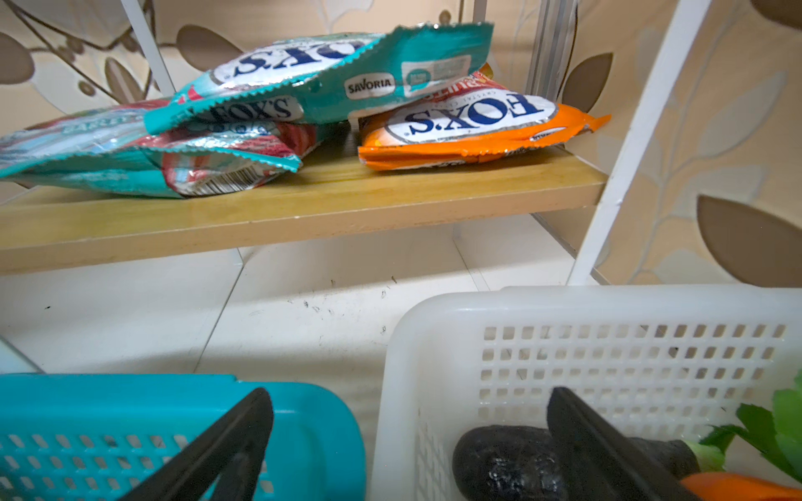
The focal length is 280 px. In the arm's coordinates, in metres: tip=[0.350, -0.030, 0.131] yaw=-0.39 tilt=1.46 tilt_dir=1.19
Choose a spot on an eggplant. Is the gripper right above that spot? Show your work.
Eggplant: pixel (505, 466)
Where the gripper would land: (408, 433)
Gap right in the picture ≈ 0.050 m
Gap up in the picture ≈ 0.011 m (measured parallel to the ground, though from here the point appears below the landing spot)
Picture right, in the arm's axes = (cos(yaw), sin(yaw)) = (cos(-0.39), sin(-0.39)) = (0.925, -0.380)
Picture up, in the arm's axes = (-sin(yaw), cos(yaw)) = (0.380, 0.925)
Move = gap right · picture right + gap up · picture up = 0.050 · (0.925, -0.380) + 0.011 · (0.380, 0.925) = (0.050, -0.009) m
Target = tip + move = (0.350, -0.030) + (0.050, -0.009) = (0.400, -0.039) m
Distance to move = √(0.050² + (-0.009)²) = 0.051 m
Lined up (within 0.02 m)? 0.051 ≥ 0.02, so no
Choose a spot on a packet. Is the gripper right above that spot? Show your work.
Packet: pixel (324, 79)
Where the gripper would land: (408, 433)
Gap right in the picture ≈ -0.031 m
Gap up in the picture ≈ 0.074 m
Picture right, in the arm's axes = (cos(yaw), sin(yaw)) = (cos(-0.39), sin(-0.39)) = (0.925, -0.380)
Picture up, in the arm's axes = (-sin(yaw), cos(yaw)) = (0.380, 0.925)
Move = gap right · picture right + gap up · picture up = -0.031 · (0.925, -0.380) + 0.074 · (0.380, 0.925) = (-0.001, 0.080) m
Target = tip + move = (0.350, -0.030) + (-0.001, 0.080) = (0.349, 0.050) m
Distance to move = √((-0.001)² + 0.080²) = 0.080 m
Lined up (within 0.02 m)? 0.080 ≥ 0.02, so no
